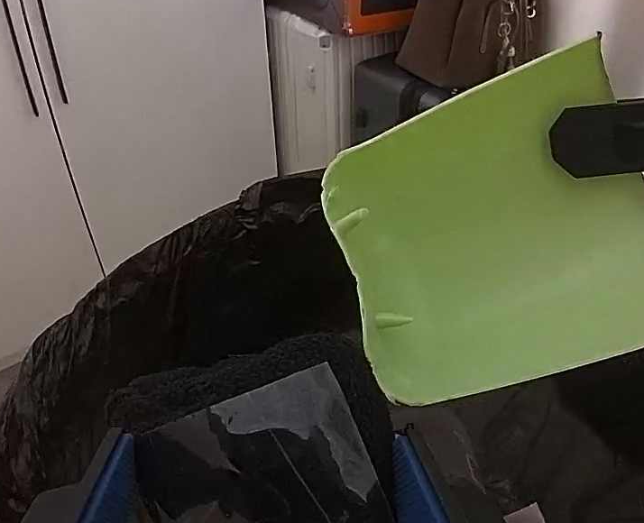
Of the two, the surface at 288,225 and the green flexible sheet located at 498,257, the farther is the surface at 288,225.
Of the black-lined trash bin located at 173,347 and the surface at 248,47, the one with the larger depth is the surface at 248,47.
The depth of the surface at 398,173 is 14 cm.
The distance from the camera to the surface at 143,362 is 22 cm.
